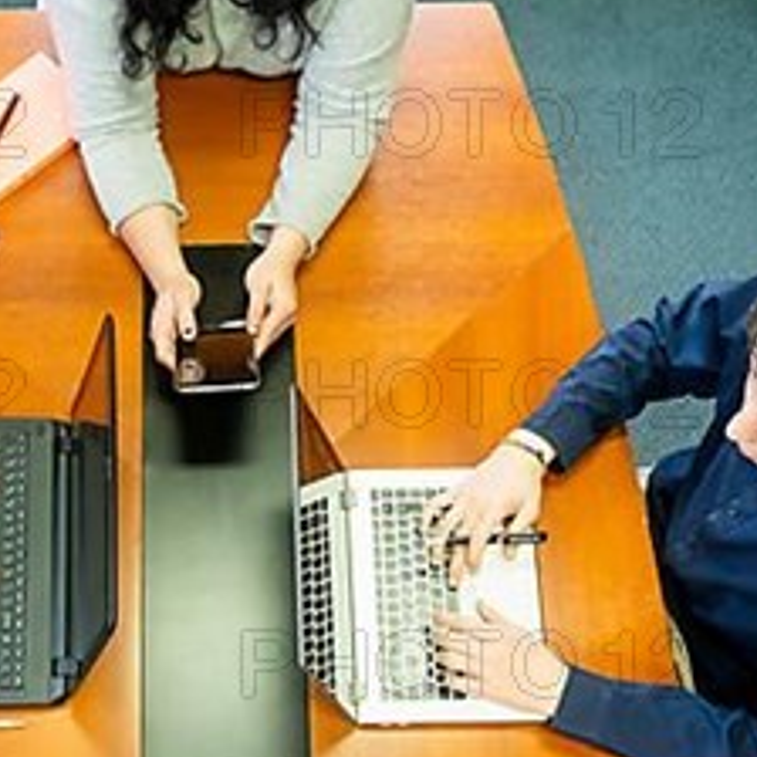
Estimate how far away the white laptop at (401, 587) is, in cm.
162.2
